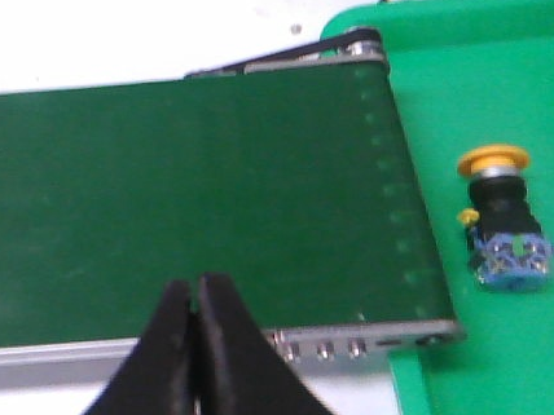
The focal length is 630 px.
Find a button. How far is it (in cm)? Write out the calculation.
Position in the image: (501, 216)
Edge pixels: (489, 145), (518, 290)
Size in the image = sqrt((518 - 489)**2 + (290 - 145)**2) = 148 px
Actual size ~ 7.1 cm
Depth = focal length * actual size / size in the image = 630 * 7.1 / 148 = 30.2 cm
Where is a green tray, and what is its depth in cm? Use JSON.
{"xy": [505, 374], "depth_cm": 29.7}
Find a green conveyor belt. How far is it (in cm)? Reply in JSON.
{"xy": [77, 208], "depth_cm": 29.1}
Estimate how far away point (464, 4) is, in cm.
37.2
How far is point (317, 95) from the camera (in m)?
0.309
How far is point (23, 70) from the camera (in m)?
0.415
